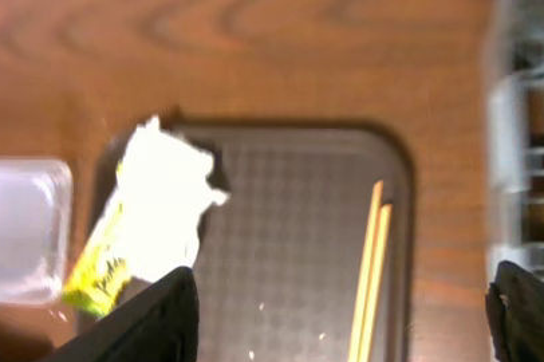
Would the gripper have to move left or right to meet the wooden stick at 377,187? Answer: Right
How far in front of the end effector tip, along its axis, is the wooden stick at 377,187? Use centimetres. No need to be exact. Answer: 24 cm
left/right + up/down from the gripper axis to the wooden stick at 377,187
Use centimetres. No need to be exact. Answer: Right 3 cm, down 11 cm
